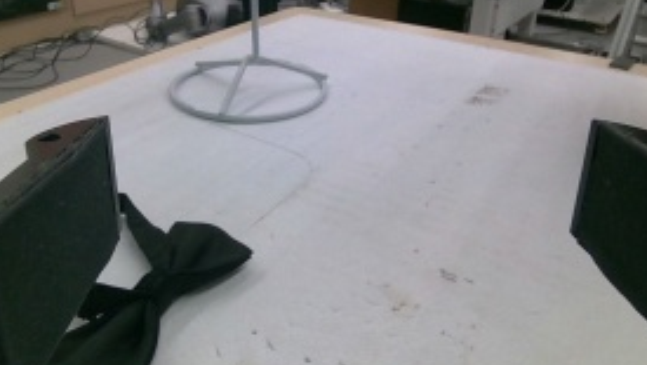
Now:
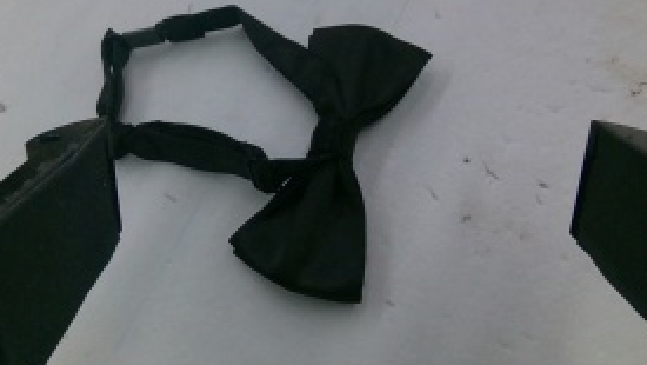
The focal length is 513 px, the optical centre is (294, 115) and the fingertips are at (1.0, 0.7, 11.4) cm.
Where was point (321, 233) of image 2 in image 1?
[108, 354]
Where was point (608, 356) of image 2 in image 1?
out of view
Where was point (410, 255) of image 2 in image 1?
out of view
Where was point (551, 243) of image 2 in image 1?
out of view
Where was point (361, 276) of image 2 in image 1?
out of view
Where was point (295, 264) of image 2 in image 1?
out of view
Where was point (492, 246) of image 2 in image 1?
out of view
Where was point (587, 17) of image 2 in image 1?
[376, 256]
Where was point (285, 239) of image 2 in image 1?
[78, 353]
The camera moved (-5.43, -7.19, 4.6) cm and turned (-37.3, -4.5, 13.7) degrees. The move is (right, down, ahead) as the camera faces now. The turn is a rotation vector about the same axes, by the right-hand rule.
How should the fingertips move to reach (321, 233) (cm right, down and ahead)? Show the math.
In image 1: (108, 354)
Lens distortion: small
With the camera's turn undone = (108, 354) rotated by (37.3, 4.5, -13.7) degrees = (184, 33)
Shift in y = 33 - 233 = -200 px
Pixels from centre = 33 - 115 = -82 px
Depth = (focal length · move down - pixels from centre · move ahead) / shift = (513 · (-7.19) - (-82) · 4.6) / (-200) = (-3688.47 - (-377.2)) / (-200) = -3311.27 / (-200) = 16.6 cm
Right of the camera = (x - centre x) · depth / focal length = (321 - 294) · 16.6 / 513 = 0.9 cm
Down from the camera = (y - centre y) · depth / focal length = (233 - 115) · 16.6 / 513 = 3.8 cm
From the fingertips = (right, down, depth) - fingertips = (0.9, 3.8, 16.6) - (1.0, 0.7, 11.4) = (-0.1, 3.1, 5.2) cm
Would closing now pinch that exact spot? no
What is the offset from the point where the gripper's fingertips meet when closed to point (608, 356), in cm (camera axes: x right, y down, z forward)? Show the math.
In image 1: out of view, so can't triangulate
Depth ≈ 14.4 cm
Right of the camera ≈ 8.9 cm
Down from the camera ≈ 6.9 cm
From the fingertips = (right, down, depth) - fingertips = (8.9, 6.9, 14.4) - (1.0, 0.7, 11.4) = (7.9, 6.2, 3.0) cm
Would closing now pinch that exact spot? no
